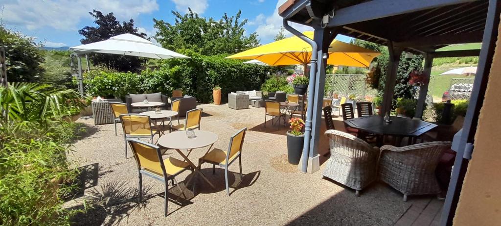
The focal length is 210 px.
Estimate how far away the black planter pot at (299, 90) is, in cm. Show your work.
Opposite edges: (293, 87), (307, 87)
Physical span ≈ 32.0 cm
Span in the image = 307 - 293 = 14 px
Distance from the camera = focal length · physical span / span in the image = 210 · 32.0 / 14 = 480.0 cm
